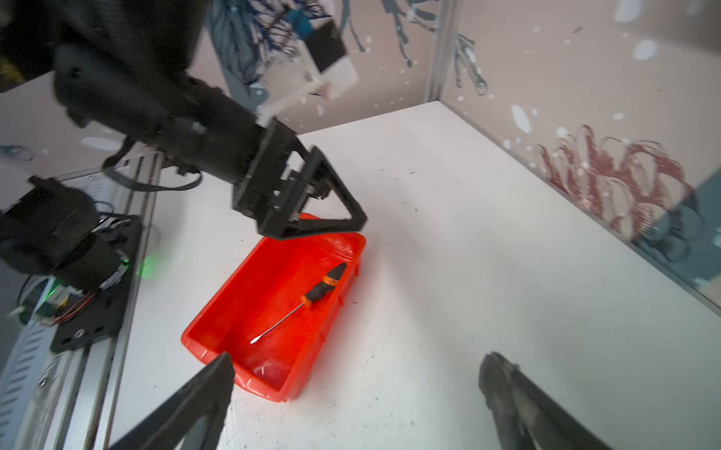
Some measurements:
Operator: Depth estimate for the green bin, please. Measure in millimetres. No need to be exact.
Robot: not visible
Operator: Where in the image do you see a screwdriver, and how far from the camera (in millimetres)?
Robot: (307, 301), 327 mm
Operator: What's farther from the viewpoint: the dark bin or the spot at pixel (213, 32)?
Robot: not found
